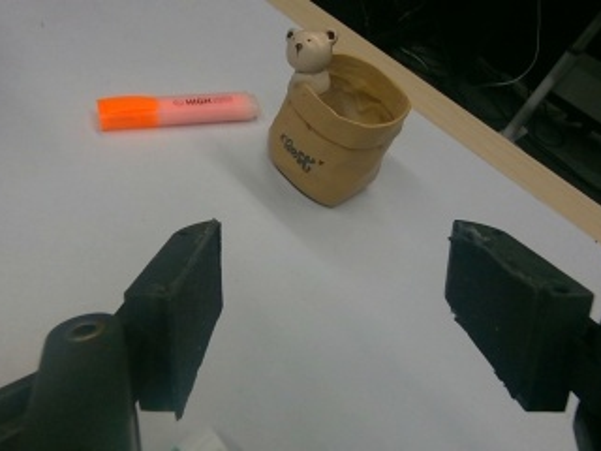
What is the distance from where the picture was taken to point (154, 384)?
0.227ft

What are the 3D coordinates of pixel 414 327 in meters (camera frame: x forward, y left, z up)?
(0.250, -0.069, -0.063)

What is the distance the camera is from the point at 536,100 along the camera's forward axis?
1.43 metres

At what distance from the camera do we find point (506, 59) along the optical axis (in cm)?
154.3

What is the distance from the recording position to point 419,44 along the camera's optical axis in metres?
1.84

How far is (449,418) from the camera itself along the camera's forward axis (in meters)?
0.22

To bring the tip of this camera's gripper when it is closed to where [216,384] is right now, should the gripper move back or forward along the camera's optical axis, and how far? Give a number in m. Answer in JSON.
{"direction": "forward", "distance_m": 0.092}

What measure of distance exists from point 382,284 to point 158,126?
0.20 meters

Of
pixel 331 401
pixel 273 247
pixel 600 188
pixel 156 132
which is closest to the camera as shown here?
pixel 331 401

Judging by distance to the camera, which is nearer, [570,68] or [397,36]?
[570,68]

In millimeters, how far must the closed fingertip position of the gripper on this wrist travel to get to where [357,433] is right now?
137

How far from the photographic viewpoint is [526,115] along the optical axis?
4.880 ft

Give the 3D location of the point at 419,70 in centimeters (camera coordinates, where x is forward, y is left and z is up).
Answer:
(174.8, -51.1, 66.5)

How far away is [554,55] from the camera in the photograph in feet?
4.65

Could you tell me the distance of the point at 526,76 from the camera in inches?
59.82

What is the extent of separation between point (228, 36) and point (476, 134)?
278 mm

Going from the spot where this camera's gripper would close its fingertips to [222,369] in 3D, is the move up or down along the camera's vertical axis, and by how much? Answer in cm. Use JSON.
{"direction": "down", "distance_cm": 6.7}

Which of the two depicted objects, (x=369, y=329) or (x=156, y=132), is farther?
(x=156, y=132)

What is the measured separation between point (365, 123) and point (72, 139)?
0.677 feet

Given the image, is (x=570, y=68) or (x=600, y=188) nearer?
(x=570, y=68)

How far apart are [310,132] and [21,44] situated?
0.26 meters

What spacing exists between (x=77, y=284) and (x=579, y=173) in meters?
1.86

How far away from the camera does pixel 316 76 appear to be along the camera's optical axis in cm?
24.5

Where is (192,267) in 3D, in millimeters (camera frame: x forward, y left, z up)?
(77, 20, -8)

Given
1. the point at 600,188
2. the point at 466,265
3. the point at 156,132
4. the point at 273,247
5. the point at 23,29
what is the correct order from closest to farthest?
1. the point at 466,265
2. the point at 273,247
3. the point at 156,132
4. the point at 23,29
5. the point at 600,188

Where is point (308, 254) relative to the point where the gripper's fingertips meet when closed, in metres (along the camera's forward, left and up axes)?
(0.154, 0.003, -0.013)

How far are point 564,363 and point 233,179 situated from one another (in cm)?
24.6
